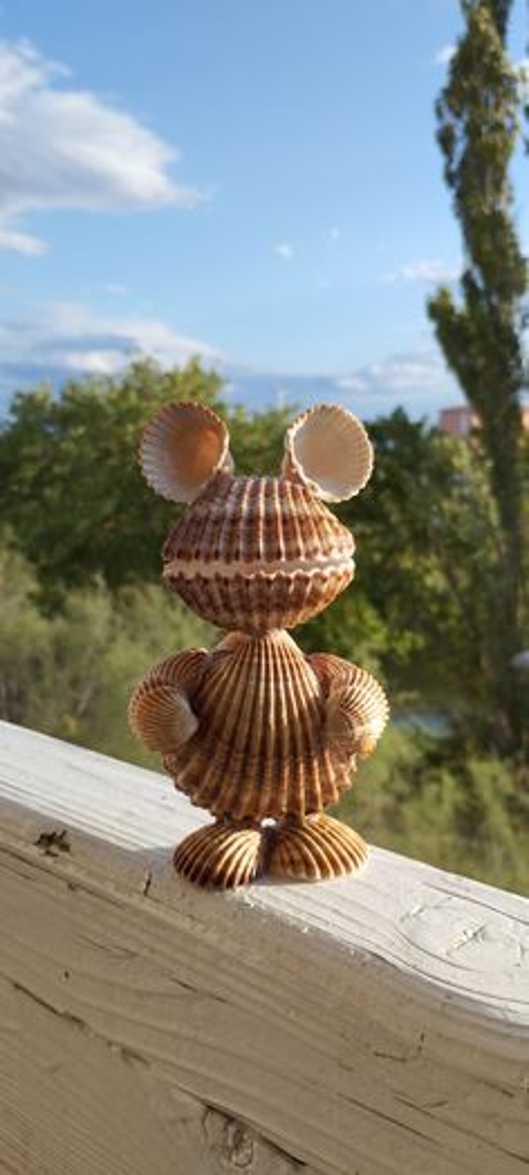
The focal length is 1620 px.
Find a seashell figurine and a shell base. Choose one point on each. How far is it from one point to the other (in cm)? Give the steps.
Seashell figurine: at (261, 676), depth ~ 35.2 cm
Shell base: at (270, 853), depth ~ 34.4 cm
Difference in the image plane ~ 3.7 cm
Depth difference = 35.2 - 34.4 = 0.8 cm
Total distance = sqrt(difference in the image plane**2 + depth difference**2) = sqrt(3.7**2 + 0.8**2) = 3.8 cm
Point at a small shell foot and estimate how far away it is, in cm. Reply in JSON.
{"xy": [314, 850], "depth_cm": 33.5}
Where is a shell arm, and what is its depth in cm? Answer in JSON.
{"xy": [169, 700], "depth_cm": 35.2}
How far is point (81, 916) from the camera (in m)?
0.355
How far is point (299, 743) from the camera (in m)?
0.349
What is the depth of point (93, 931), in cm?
35.3
